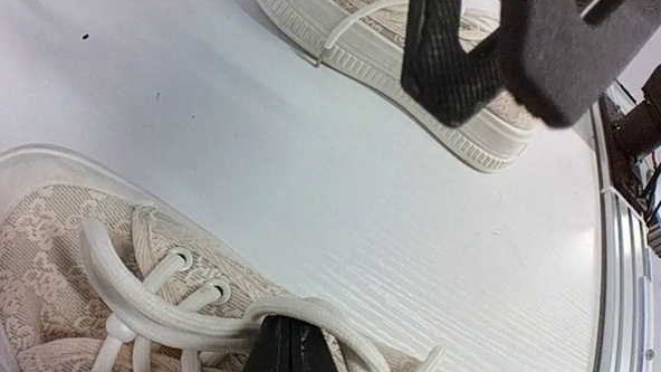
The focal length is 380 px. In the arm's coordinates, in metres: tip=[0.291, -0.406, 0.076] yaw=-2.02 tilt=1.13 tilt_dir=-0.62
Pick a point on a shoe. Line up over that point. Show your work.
Shoe: pixel (334, 6)
Going straight down, the gripper lands at: (239, 347)
Gap right in the picture ≈ 0.033 m
Gap up in the picture ≈ 0.194 m
Picture right, in the arm's axes = (cos(yaw), sin(yaw)) = (cos(-2.02), sin(-2.02)) = (-0.434, -0.901)
Picture up, in the arm's axes = (-sin(yaw), cos(yaw)) = (0.901, -0.434)
Move = gap right × picture right + gap up × picture up = 0.033 × (-0.434, -0.901) + 0.194 × (0.901, -0.434) = (0.160, -0.114) m
New position = tip + move = (0.291, -0.406) + (0.160, -0.114) = (0.451, -0.520) m
Distance to move = √(0.160² + (-0.114)²) = 0.196 m
Lined up already (within 0.02 m)? 0.196 ≥ 0.02, so no
